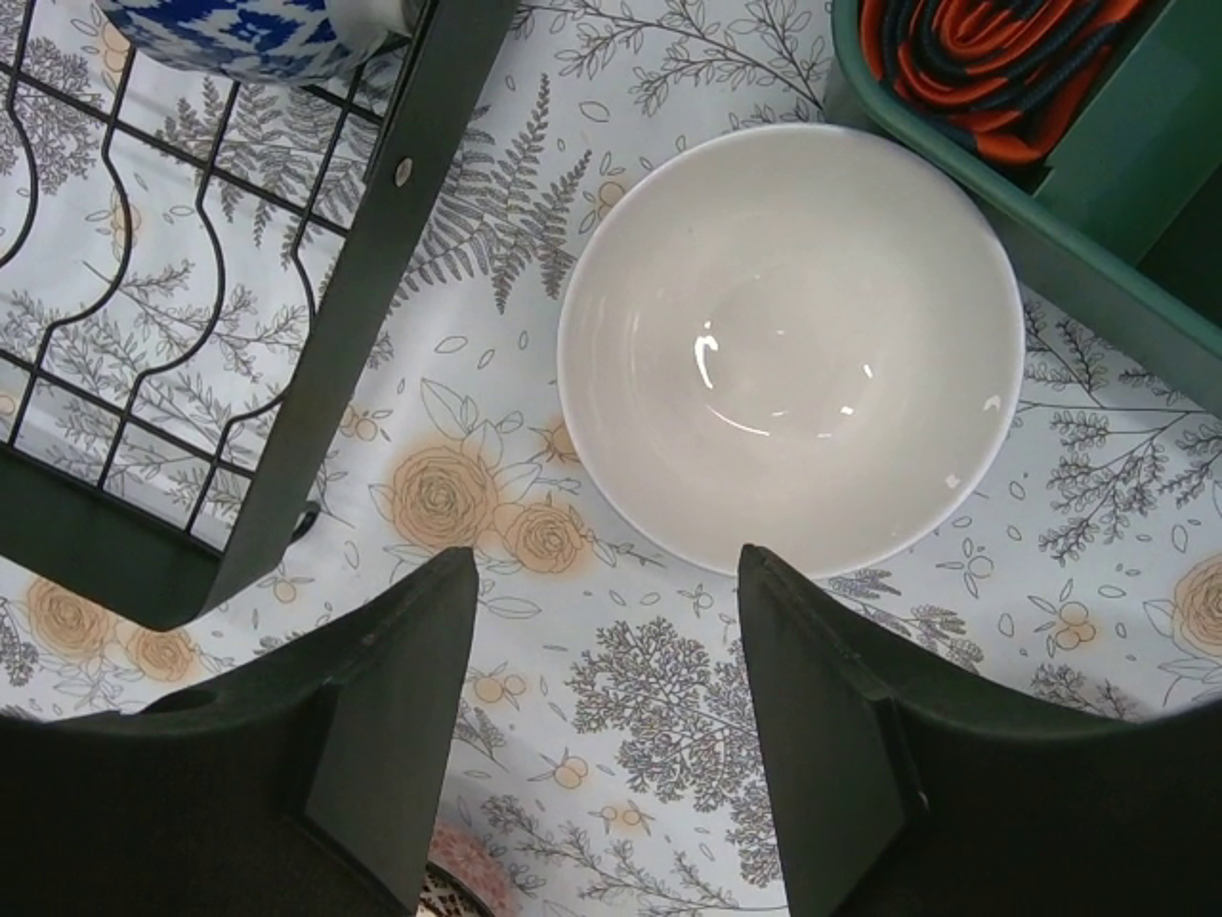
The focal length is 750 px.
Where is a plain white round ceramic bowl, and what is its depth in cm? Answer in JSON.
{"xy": [791, 354], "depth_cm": 25.2}
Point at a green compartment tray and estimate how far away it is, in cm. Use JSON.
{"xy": [1114, 234], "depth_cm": 23.0}
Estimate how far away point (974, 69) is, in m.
0.189
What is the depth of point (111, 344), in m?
0.281
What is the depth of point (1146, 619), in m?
0.257
